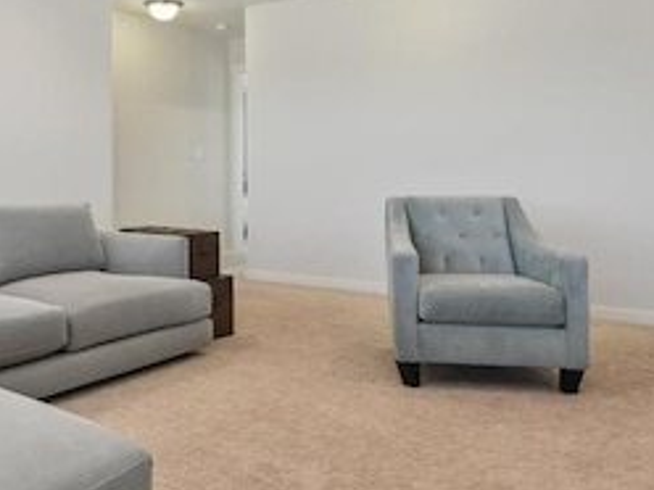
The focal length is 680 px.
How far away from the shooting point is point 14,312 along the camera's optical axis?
2.62 metres

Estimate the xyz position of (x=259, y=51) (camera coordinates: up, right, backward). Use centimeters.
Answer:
(173, -63, -587)

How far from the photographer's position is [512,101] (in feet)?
16.3

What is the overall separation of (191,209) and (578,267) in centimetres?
443

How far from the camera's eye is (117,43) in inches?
229

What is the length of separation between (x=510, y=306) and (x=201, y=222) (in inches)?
172

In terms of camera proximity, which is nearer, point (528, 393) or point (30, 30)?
point (528, 393)

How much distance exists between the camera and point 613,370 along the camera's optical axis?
3718 millimetres

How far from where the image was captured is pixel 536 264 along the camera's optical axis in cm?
360

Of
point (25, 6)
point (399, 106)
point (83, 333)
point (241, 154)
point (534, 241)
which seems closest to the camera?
point (83, 333)

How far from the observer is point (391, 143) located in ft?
17.9

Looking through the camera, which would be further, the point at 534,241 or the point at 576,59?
the point at 576,59

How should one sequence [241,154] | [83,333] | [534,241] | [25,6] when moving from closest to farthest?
[83,333] < [534,241] < [25,6] < [241,154]

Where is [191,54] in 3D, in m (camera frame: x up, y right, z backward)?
(1.99, -1.43, -6.75)

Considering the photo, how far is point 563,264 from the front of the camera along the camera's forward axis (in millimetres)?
3301

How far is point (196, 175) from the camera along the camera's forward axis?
6943 millimetres

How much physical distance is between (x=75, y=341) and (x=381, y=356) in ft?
5.33

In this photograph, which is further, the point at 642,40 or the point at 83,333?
the point at 642,40

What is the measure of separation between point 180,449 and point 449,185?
3332 mm

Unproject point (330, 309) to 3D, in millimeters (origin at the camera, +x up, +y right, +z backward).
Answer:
(-420, -28, -4917)

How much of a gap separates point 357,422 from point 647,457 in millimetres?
975

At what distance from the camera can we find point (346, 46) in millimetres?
5508

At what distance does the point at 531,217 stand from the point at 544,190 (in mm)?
197
